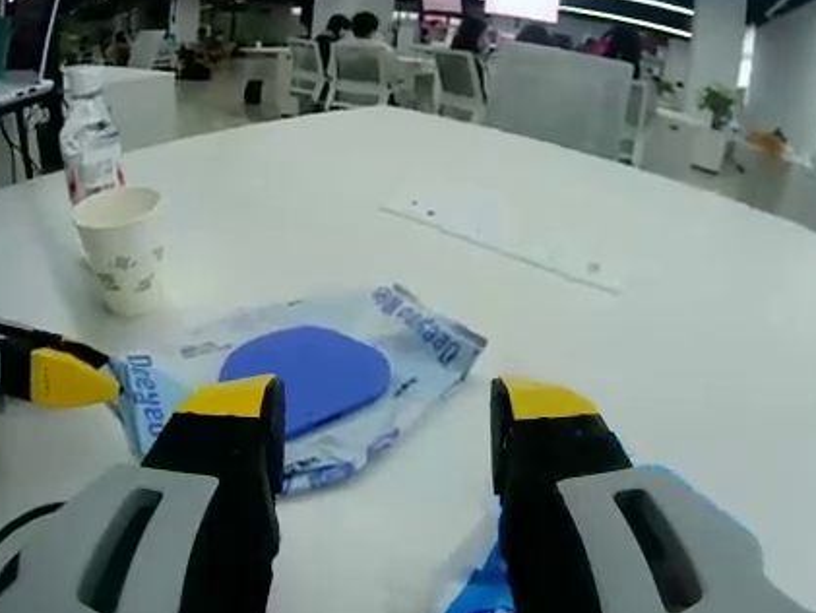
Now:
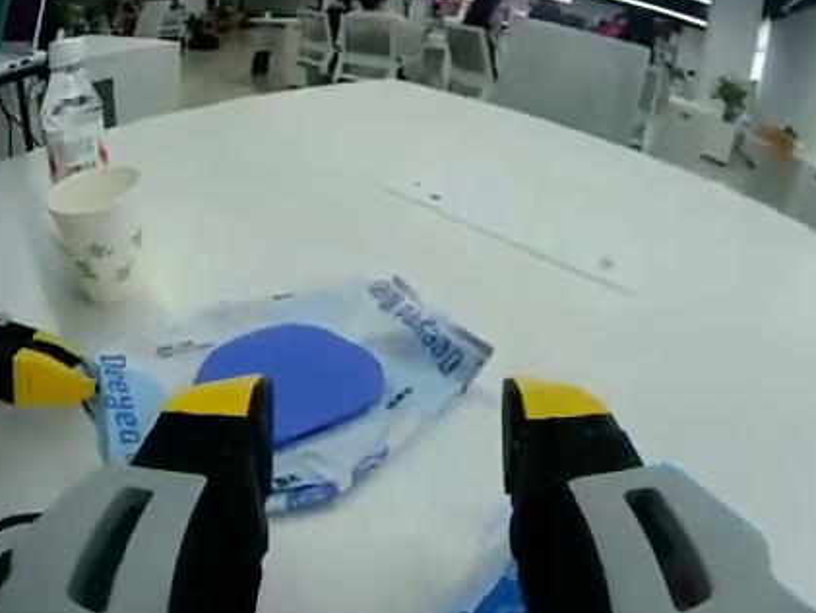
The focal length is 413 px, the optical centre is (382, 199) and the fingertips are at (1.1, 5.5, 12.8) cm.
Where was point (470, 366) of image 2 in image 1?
[467, 357]
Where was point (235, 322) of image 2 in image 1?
[252, 326]
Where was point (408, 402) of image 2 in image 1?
[412, 391]
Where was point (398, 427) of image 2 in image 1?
[404, 413]
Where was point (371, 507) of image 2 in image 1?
[384, 483]
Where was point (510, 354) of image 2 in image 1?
[502, 347]
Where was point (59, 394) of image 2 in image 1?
[79, 393]
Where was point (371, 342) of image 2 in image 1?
[378, 341]
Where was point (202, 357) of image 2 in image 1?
[223, 357]
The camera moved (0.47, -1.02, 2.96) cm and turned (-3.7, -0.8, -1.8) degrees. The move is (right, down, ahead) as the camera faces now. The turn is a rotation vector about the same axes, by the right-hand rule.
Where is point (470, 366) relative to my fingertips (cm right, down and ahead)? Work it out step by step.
Match in image 1: (467, 357)
Lens distortion: small
Corrected for the turn = (467, 357) rotated by (3.7, 0.8, 1.8) degrees = (467, 330)
Shift in y = 330 - 366 = -36 px
Pixels from centre = 330 - 199 = 131 px
Depth = (focal length · move down - pixels from centre · move ahead) / shift = (413 · (-1.02) - 131 · 2.96) / (-36) = (-421.26 - 387.76) / (-36) = -809.02 / (-36) = 22.5 cm
Right of the camera ≈ 5.2 cm
Down from the camera ≈ 9.8 cm
From the fingertips = (right, down, depth) - fingertips = (5.2, 9.8, 22.5) - (1.1, 5.5, 12.8) = (4.1, 4.3, 9.7) cm
Between the fingers? no
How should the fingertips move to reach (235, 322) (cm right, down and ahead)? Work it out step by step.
Match in image 1: (252, 326)
Lens distortion: small
Corrected for the turn = (252, 326) rotated by (3.7, 0.8, 1.8) degrees = (257, 293)
Shift in y = 293 - 322 = -29 px
Pixels from centre = 293 - 199 = 94 px
Depth = (focal length · move down - pixels from centre · move ahead) / shift = (413 · (-1.02) - 94 · 2.96) / (-29) = (-421.26 - 278.24) / (-29) = -699.5 / (-29) = 24.1 cm
Right of the camera ≈ -9.3 cm
Down from the camera ≈ 7.8 cm
From the fingertips = (right, down, depth) - fingertips = (-9.3, 7.8, 24.1) - (1.1, 5.5, 12.8) = (-10.4, 2.3, 11.3) cm
Between the fingers? no
